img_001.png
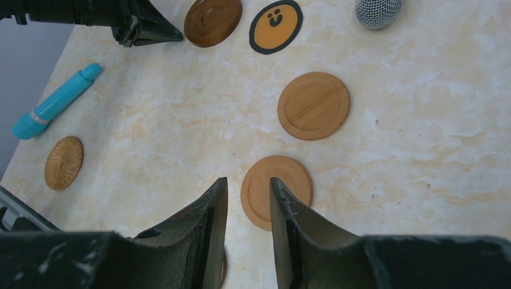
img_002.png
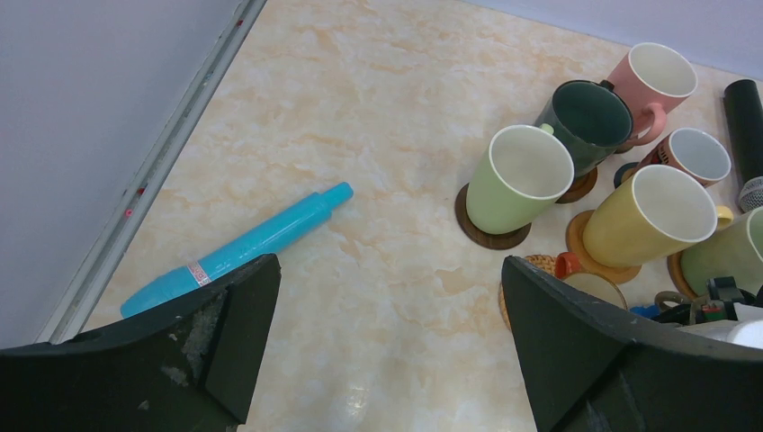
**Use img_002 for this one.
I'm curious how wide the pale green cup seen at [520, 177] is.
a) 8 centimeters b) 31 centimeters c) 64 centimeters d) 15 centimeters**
a)

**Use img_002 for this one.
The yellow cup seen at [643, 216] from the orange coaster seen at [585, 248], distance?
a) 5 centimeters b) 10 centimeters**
b)

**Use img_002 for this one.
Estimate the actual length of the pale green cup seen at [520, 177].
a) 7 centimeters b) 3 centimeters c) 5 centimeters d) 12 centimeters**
d)

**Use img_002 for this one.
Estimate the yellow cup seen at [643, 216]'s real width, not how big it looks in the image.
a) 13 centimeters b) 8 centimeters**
b)

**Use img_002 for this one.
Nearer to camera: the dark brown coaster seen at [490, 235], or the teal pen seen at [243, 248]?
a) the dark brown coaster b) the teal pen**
b)

